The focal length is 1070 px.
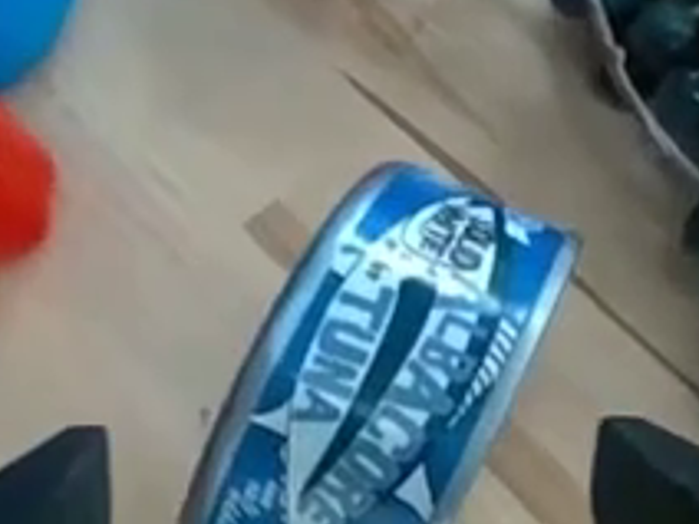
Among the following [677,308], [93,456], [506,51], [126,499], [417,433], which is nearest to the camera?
[93,456]

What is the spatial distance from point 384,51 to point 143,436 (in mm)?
107

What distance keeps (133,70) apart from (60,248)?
0.157 ft

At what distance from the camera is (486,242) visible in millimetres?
155

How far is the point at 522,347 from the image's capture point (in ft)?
0.474

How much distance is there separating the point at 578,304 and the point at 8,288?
12.4 cm

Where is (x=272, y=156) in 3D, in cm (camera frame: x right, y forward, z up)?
(-1.8, 24.6, 2.4)

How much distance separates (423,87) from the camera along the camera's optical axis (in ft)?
0.839

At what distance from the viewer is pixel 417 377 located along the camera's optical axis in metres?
0.141

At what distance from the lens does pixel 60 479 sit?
0.087 meters

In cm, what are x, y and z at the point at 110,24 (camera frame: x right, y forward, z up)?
(-5.8, 25.8, 5.7)

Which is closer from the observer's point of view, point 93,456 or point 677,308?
point 93,456

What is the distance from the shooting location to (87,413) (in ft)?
0.724

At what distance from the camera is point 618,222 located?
24.5cm

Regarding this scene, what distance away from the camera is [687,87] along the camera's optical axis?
225mm

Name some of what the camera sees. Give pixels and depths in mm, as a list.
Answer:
- blue can (374, 430): 139 mm

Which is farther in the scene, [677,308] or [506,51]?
[506,51]

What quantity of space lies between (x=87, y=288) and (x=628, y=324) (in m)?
0.117
